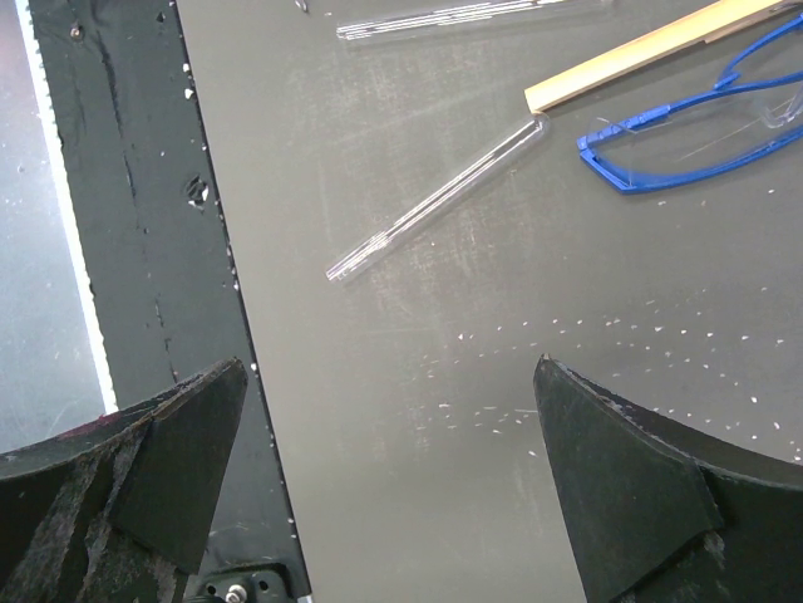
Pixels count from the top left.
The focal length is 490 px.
[request] If the loose tube at (439, 202) is dragged toward the wooden stick at (640, 50), which side of the loose tube at (439, 202) trails, right or left?
[reply] Left.
[request] Which of the wooden stick at (640, 50) or the loose tube at (439, 202) would a wiper moving downward from the image's top border reach sooner?
[reply] The wooden stick.
[request] If this image were rotated 180 degrees, on which side of the wooden stick at (640, 50) would the loose tube at (439, 202) be, right or left?
[reply] Right.
